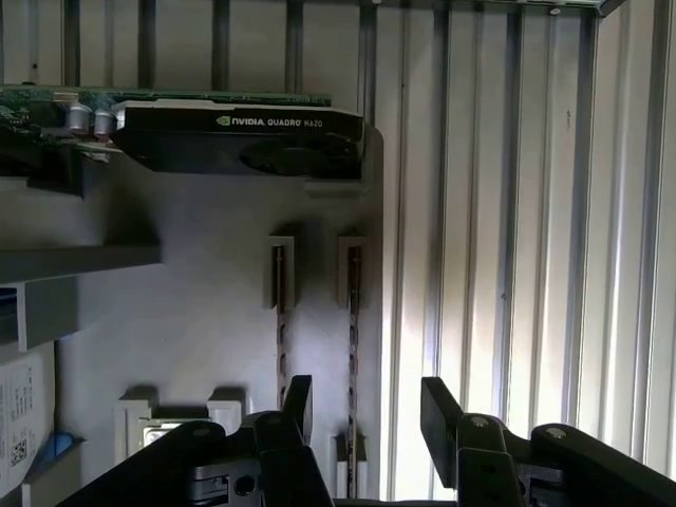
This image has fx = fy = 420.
[request] Where along the depth axis is the grey holder at 132,425, counting from the camera?
(A) 0.101 m
(B) 0.048 m
(C) 0.448 m
(D) 0.213 m
[reply] (D)
[request] How far does the ram at 352,316 lie from the point of view of this shot?
(A) 0.382 m
(B) 0.206 m
(C) 0.111 m
(D) 0.707 m
[reply] (B)
[request] Using depth, how far is the point at 459,336 from the grey holder at 132,425?
(A) 0.179 m
(B) 0.092 m
[reply] (A)
[request] Calculate the distance from the point at 51,271 to the ram at 352,316.
(A) 0.126 m
(B) 0.064 m
[reply] (A)
[request] Based on this photo, what's the distance between the point at 67,479 and the point at 270,348?
(A) 0.221 m
(B) 0.121 m
(C) 0.067 m
[reply] (B)
[request] What is the depth value of the point at 573,262?
(A) 0.229 m
(B) 0.363 m
[reply] (A)
